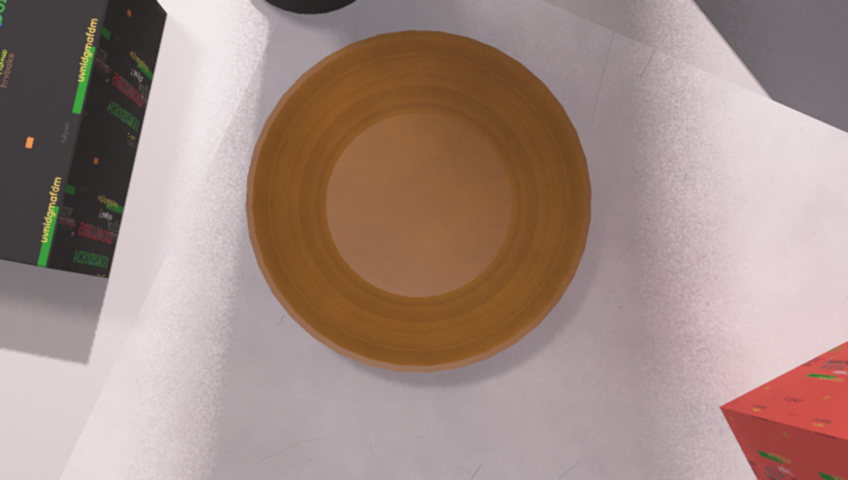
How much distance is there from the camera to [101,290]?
0.440 metres

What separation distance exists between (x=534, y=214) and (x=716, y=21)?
1050 mm

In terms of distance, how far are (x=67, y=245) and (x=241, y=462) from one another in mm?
129

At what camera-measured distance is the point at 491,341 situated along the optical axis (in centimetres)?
41.6

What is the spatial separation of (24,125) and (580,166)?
23.8cm

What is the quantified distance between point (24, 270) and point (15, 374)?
4.9 centimetres

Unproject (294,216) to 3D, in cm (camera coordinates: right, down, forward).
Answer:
(-6.0, -1.1, 43.1)

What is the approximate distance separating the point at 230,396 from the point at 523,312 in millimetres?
143

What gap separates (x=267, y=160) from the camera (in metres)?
0.424

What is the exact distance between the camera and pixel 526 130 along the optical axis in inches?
17.08

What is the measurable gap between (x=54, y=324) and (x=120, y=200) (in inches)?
2.64

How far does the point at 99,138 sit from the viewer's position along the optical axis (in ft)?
1.299

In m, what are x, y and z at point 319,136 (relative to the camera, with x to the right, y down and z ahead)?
(-0.049, -0.049, 0.436)

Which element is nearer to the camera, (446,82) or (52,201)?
(52,201)

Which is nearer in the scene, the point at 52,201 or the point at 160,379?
the point at 52,201

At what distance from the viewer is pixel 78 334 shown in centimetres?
43.8

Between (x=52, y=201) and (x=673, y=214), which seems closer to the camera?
(x=52, y=201)

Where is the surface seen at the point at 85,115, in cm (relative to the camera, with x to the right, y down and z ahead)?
(-13.8, -5.1, 37.7)

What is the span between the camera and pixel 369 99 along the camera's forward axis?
439mm

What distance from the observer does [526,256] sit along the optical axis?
0.431 meters

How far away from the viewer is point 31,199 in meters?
0.369
